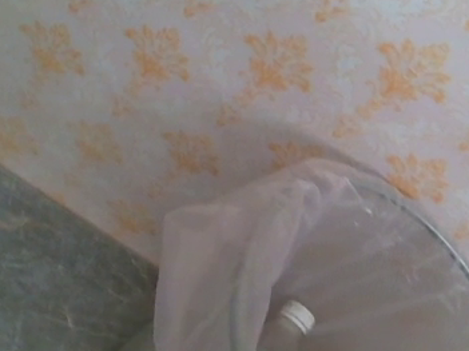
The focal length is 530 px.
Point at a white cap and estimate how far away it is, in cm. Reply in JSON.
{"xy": [294, 310], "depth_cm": 48.2}
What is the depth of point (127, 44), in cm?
40.5
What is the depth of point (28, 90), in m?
0.46
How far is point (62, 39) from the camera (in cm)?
41.7
